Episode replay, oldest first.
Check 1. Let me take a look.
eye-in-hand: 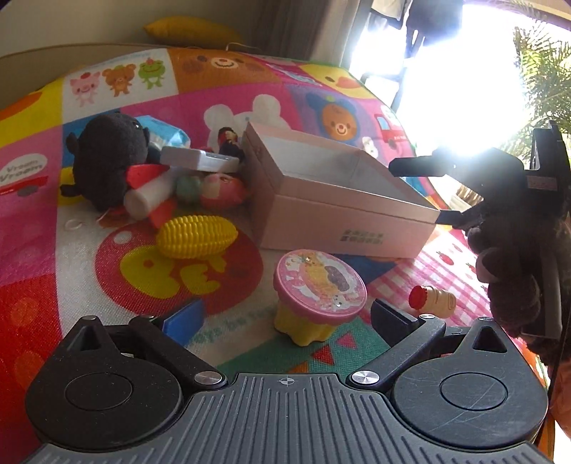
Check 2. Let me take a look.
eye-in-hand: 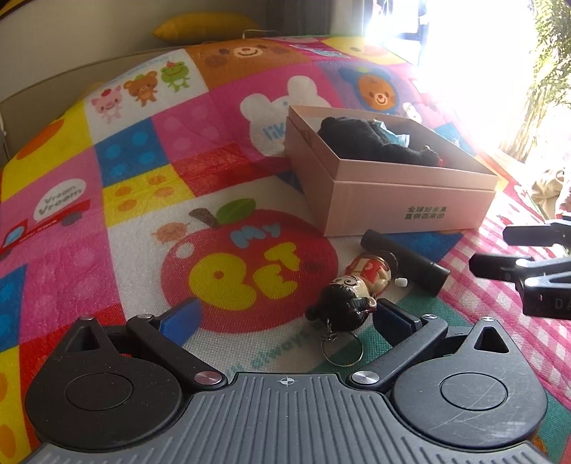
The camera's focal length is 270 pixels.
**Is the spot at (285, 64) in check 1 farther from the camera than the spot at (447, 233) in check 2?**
Yep

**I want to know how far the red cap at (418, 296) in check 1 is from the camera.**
Around 20.9 centimetres

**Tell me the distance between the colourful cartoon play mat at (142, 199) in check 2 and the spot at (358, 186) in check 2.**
Around 21.4 centimetres

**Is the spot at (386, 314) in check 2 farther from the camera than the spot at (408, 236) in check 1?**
Nope

